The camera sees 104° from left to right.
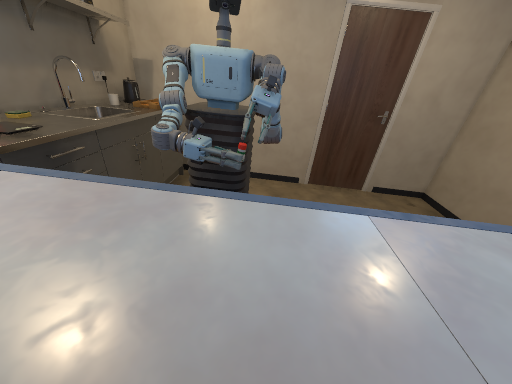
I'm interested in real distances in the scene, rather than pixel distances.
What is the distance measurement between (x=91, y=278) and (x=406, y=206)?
3229 mm

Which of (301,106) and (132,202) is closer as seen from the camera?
(132,202)

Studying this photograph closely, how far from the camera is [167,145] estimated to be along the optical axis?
1.911ft

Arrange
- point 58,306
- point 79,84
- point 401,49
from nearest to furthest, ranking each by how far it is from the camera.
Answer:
1. point 58,306
2. point 79,84
3. point 401,49

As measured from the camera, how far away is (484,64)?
2099mm

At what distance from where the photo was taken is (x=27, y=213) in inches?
8.99

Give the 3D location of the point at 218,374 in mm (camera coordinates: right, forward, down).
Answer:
(-23, 120, 110)

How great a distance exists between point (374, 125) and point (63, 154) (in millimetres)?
2940

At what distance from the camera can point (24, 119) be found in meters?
1.186

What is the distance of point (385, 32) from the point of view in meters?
2.045

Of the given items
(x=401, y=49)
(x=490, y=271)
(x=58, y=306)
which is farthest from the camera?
(x=401, y=49)

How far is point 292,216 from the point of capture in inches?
10.76

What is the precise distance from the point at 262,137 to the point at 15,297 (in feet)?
1.650

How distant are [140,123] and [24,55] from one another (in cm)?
75.1

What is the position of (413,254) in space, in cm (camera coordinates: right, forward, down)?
(18.2, 22.9, 7.2)

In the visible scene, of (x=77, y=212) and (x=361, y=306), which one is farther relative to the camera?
(x=77, y=212)

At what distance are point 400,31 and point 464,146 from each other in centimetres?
150.5

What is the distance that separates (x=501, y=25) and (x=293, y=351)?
345.9 centimetres

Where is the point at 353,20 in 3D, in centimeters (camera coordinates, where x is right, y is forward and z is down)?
(99.2, 202.1, -174.5)

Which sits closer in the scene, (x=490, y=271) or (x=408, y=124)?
(x=490, y=271)

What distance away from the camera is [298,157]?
2.739 m

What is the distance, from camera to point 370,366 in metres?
0.131

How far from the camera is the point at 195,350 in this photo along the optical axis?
130 mm
